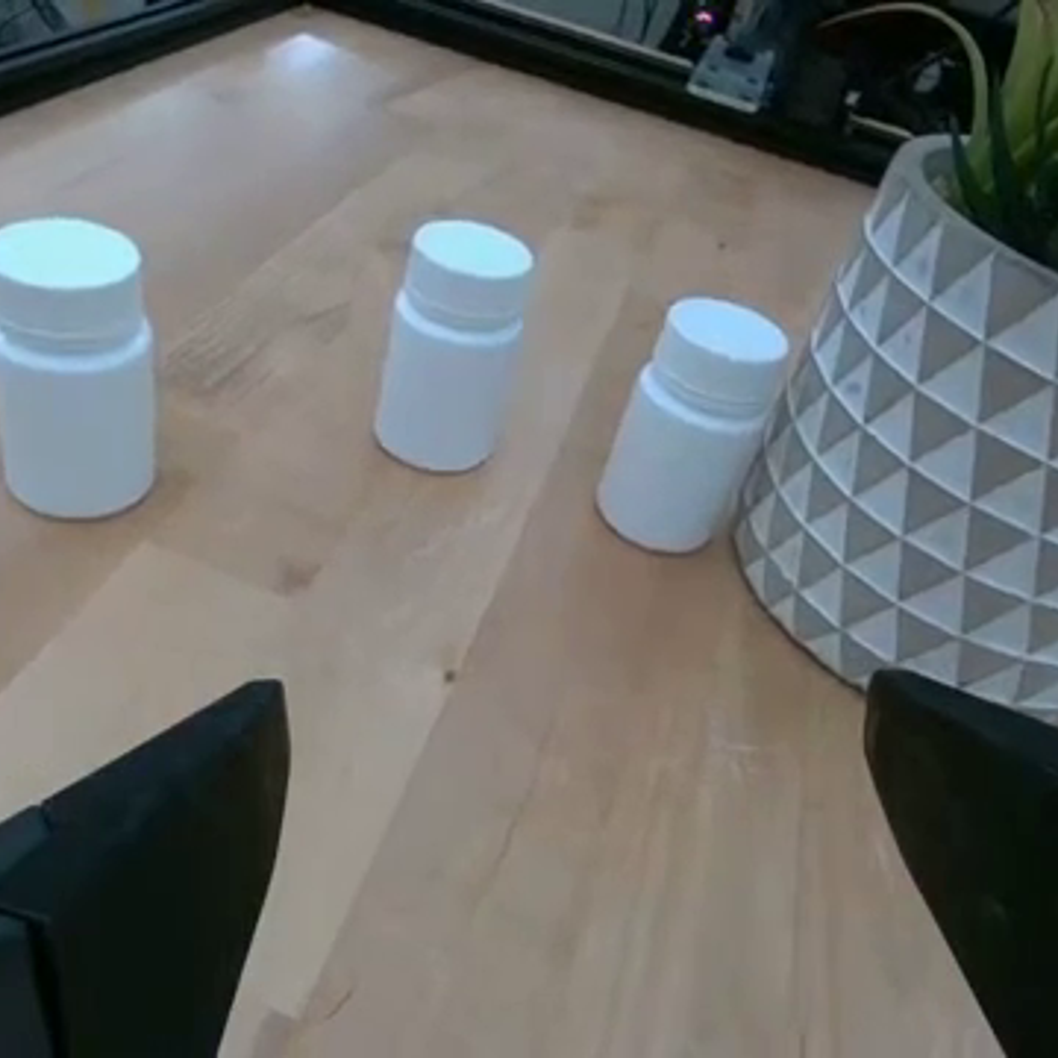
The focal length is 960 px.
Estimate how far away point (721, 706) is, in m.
0.26
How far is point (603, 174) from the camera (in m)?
0.54
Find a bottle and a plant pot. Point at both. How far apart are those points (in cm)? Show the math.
Bottle: pixel (69, 327), depth ≈ 22.3 cm
Plant pot: pixel (1047, 456), depth ≈ 21.4 cm
Gap in the image plane ≈ 22.8 cm
Depth gap = 22.3 - 21.4 = 0.9 cm
Straight-line distance = √(gap in the image plane² + depth gap²) = √(22.8² + 0.9²) = 22.8 cm
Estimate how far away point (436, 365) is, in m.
0.28
